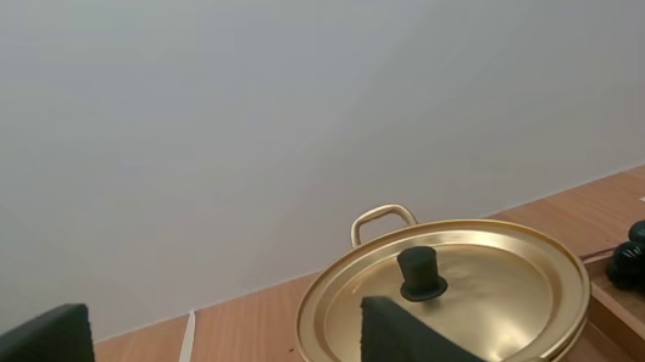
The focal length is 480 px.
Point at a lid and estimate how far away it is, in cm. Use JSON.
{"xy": [494, 293], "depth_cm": 26.7}
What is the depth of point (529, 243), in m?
0.29
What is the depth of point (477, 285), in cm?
27.5
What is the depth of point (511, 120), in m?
0.46
